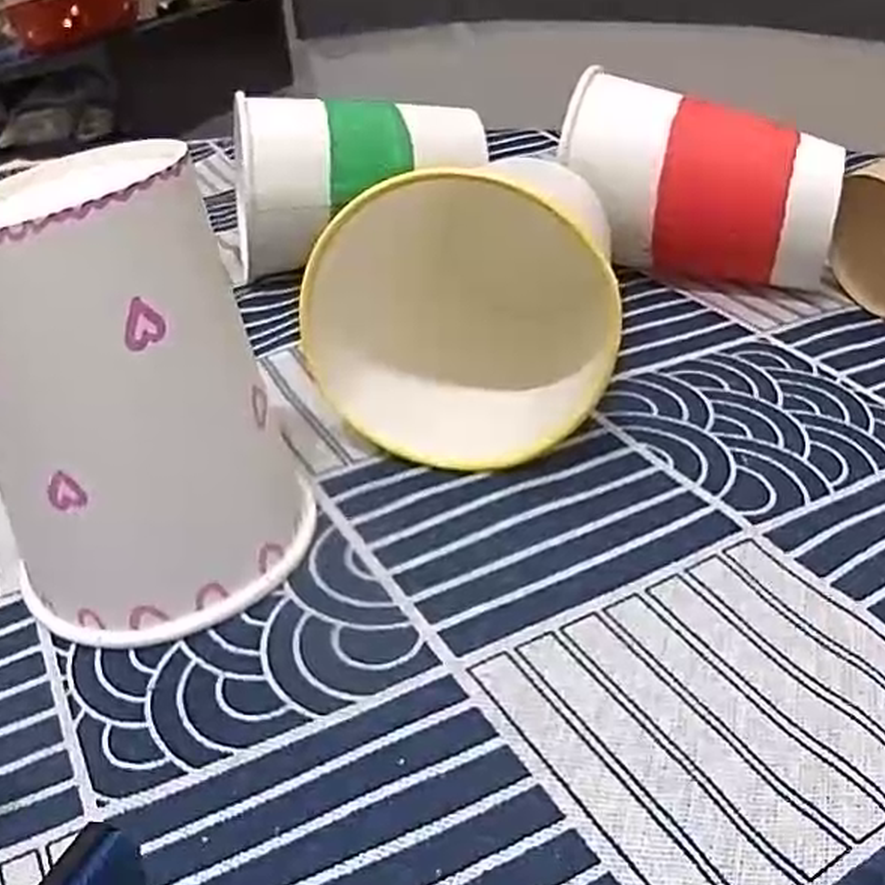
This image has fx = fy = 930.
### Knock the red-banded cup located at 712,187 into the yellow-rimmed cup located at 463,316: which way does the yellow-rimmed cup located at 463,316 go on camera, right or left?
left

### Does a push to the right in the image carry the yellow-rimmed cup located at 463,316 toward or away from the red-banded cup located at 712,187?
toward

